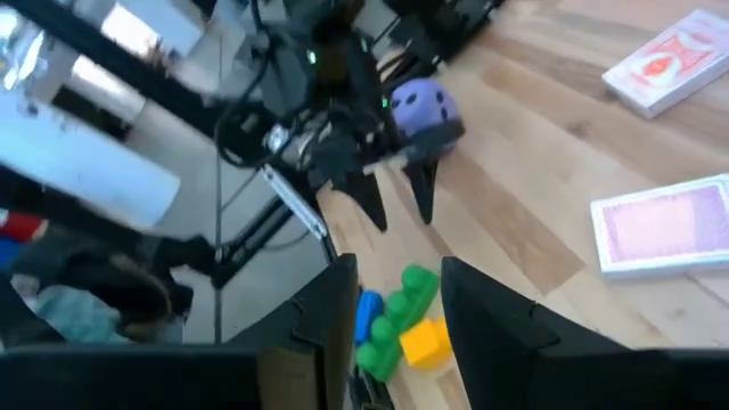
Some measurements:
> Is the purple die located at (424, 108) at a distance of less than 890 mm from the tips of the gripper fingers? Reply YES or NO.
YES
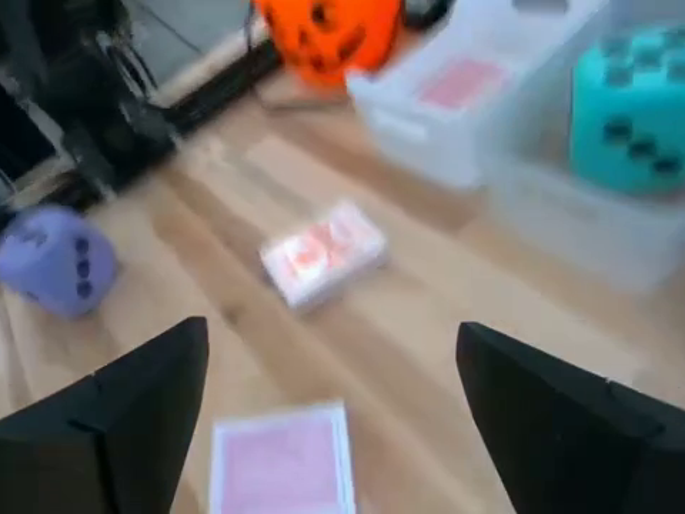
> Is the purple die located at (54, 257) at a distance of less than 200 mm from the tips of the gripper fingers? Reply YES or NO.
NO
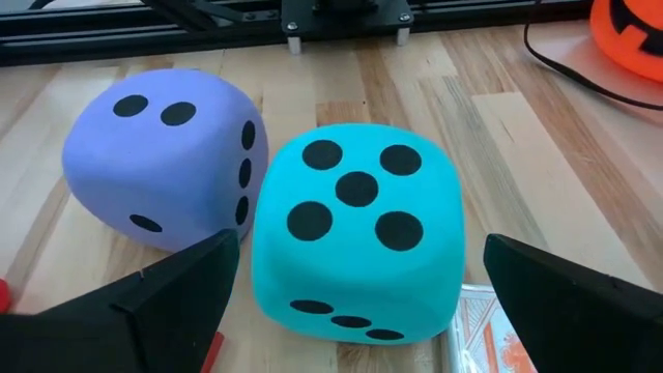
> Is the orange bucket located at (629, 37) at a distance of less than 140 mm from the tips of the gripper fingers? Reply YES or NO.
NO
